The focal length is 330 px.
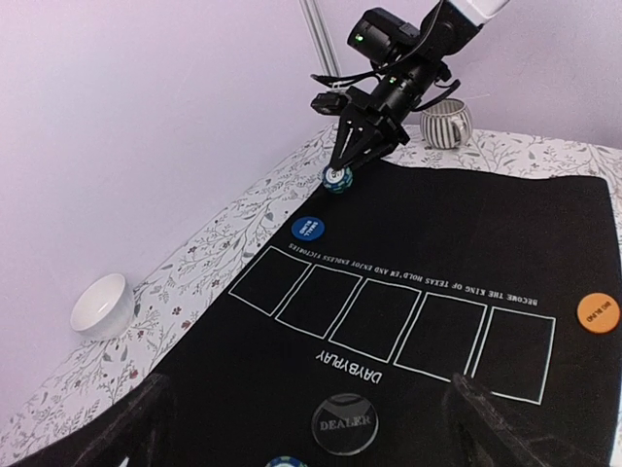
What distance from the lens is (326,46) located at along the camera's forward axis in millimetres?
750

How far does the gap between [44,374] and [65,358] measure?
0.054 meters

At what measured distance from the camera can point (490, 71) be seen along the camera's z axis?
0.549m

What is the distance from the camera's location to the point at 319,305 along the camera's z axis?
386 mm

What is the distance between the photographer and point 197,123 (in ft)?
1.884

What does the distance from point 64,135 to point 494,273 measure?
622 mm

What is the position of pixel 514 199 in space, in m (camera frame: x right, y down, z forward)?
(0.294, -0.042, 0.409)

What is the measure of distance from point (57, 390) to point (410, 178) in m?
0.693

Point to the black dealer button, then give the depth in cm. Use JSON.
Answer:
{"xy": [342, 423], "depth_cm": 26.1}

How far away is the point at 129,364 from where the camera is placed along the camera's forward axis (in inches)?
15.79

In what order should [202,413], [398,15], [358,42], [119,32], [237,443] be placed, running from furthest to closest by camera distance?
[398,15], [119,32], [358,42], [202,413], [237,443]

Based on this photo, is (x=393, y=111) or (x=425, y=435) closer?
(x=425, y=435)

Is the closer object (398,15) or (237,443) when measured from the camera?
(237,443)

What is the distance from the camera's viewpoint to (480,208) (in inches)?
16.56

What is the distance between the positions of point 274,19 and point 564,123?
0.657 m

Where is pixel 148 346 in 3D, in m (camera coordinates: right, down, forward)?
(-0.231, 0.170, 0.421)

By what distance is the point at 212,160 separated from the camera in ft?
2.015

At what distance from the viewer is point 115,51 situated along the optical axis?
0.426 metres
